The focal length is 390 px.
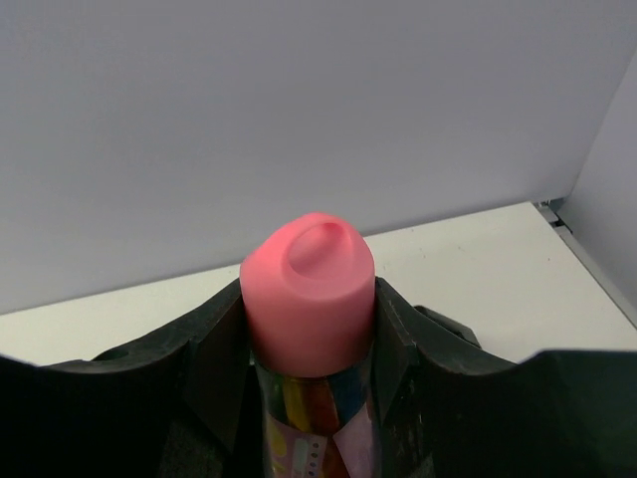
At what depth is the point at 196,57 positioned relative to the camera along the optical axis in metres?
0.236

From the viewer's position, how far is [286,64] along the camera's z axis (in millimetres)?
248

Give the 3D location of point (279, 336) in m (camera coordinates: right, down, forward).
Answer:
(-0.014, 0.030, 0.116)

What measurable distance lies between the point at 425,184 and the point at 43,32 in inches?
11.20

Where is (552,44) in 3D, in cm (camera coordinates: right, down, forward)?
(15.8, -13.4, 27.0)

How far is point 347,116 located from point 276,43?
2.82 inches

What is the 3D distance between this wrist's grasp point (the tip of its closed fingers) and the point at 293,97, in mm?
164

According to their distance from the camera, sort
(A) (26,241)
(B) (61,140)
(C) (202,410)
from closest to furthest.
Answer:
(C) (202,410) < (B) (61,140) < (A) (26,241)

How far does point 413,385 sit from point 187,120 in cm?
24.7

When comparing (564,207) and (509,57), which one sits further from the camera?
(564,207)

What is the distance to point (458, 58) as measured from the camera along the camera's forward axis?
0.266 m

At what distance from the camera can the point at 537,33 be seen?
26.3 cm

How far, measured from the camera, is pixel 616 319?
29.2cm

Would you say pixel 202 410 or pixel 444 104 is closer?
pixel 202 410

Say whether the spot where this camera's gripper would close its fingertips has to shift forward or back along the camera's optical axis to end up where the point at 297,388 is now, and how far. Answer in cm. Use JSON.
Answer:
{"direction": "back", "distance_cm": 2.5}

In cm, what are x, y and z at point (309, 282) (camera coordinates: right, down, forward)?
(-0.5, 1.3, 11.5)

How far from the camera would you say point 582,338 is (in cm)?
28.5

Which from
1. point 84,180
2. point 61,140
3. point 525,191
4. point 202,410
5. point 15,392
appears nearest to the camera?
point 15,392

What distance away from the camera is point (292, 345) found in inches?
4.57

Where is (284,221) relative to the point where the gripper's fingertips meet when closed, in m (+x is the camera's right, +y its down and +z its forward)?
(-0.032, -0.032, 0.198)

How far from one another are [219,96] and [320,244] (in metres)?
0.176

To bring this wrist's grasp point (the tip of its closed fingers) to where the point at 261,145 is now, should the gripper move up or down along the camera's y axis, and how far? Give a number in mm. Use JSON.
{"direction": "up", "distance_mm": 85}

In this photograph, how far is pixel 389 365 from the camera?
0.098 meters

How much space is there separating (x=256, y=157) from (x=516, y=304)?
233 mm

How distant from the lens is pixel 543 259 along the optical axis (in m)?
0.335

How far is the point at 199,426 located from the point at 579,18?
0.325 m
